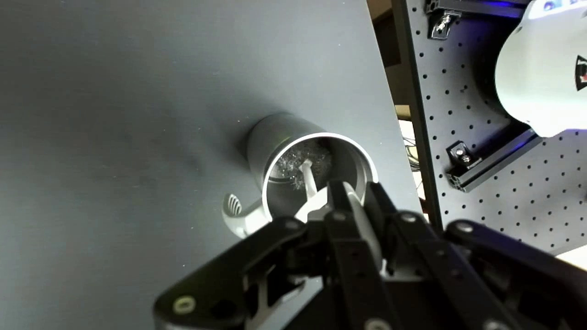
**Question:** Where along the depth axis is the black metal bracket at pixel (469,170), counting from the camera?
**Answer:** 48.0 centimetres

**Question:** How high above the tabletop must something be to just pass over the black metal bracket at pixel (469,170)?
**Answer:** 3.3 centimetres

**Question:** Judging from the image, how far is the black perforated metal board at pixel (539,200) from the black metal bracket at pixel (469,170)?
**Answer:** 16.7 centimetres

